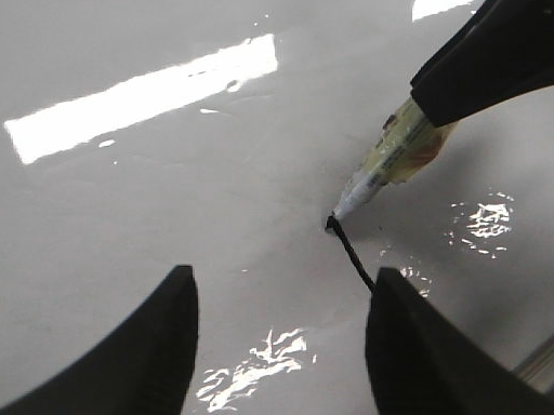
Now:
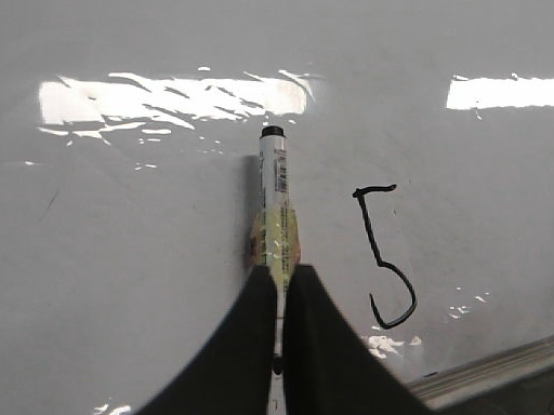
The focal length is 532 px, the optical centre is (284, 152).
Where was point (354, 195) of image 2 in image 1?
[328, 225]
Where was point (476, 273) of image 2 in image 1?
[491, 266]
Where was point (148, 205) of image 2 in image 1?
[76, 347]
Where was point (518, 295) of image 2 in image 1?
[545, 272]
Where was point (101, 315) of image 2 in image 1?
out of view
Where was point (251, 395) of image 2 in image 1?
on the gripper
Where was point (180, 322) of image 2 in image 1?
out of view
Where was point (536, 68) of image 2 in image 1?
out of view
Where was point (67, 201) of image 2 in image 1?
out of view
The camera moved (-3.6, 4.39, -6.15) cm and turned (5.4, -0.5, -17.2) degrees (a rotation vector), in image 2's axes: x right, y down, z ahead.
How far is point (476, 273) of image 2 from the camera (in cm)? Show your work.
In image 1: (491, 266)
Lens distortion: small
Without the rotation = (491, 266) rotated by (-5.4, 0.5, 17.2) degrees = (451, 379)
Shift in y = 379 − 273 = 106 px
Pixels from centre = 379 − 152 = 227 px
Depth = (focal length × move down − pixels from centre × move ahead) / shift = (532 × 4.39 − 227 × (-6.15)) / 106 = (2335.48 − (-1396.05)) / 106 = 3731.53 / 106 = 35.2 cm
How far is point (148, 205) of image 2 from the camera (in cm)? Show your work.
In image 1: (76, 347)
Lens distortion: small
Without the rotation = (76, 347) rotated by (-5.4, 0.5, 17.2) degrees = (17, 331)
Shift in x = 17 − 148 = -131 px
Pixels from centre = 17 − 284 = -267 px
Depth = (focal length × move right − pixels from centre × move ahead) / shift = (532 × (-3.6) − (-267) × (-6.15)) / (-131) = (-1915.2 − 1642.05) / (-131) = -3557.25 / (-131) = 27.2 cm
